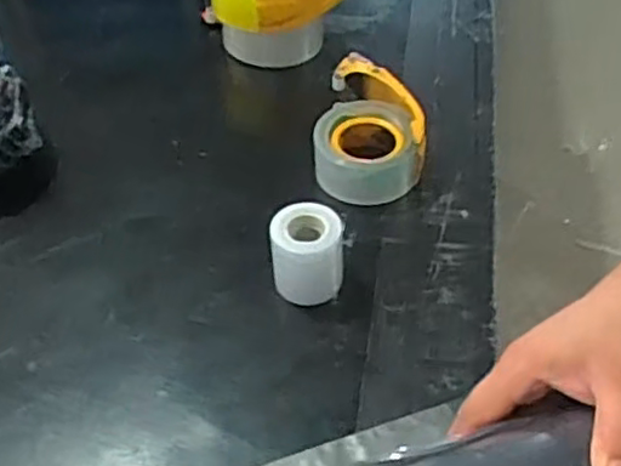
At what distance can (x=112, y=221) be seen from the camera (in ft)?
2.559

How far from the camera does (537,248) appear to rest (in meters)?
2.075

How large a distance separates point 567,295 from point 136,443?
5.438 feet

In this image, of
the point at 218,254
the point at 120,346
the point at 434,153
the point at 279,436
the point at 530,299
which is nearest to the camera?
the point at 279,436

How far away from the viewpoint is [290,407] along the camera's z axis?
61.3cm

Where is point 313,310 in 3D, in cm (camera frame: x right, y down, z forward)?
(0.3, 6.7, 68.5)

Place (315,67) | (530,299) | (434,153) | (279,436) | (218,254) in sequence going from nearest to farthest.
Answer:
(279,436)
(218,254)
(434,153)
(315,67)
(530,299)

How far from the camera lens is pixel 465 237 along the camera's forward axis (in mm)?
744

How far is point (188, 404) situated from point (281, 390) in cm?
7.4

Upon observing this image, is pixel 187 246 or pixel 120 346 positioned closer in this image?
pixel 120 346

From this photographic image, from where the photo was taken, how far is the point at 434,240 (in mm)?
741

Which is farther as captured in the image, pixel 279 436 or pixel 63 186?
pixel 63 186

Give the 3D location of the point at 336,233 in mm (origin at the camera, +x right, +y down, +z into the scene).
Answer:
(22, 0, 656)

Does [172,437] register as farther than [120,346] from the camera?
No

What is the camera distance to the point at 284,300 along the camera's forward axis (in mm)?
692

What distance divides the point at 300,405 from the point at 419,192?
26.8 centimetres

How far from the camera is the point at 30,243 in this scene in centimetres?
75.5

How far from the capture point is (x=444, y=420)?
60.5 centimetres

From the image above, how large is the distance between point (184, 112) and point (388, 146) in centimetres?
24.0

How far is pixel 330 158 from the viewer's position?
0.752m

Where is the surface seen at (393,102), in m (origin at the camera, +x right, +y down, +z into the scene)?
(0.086, -0.134, 0.813)

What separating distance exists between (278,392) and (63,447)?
0.547 ft

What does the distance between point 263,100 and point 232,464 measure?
0.469 m
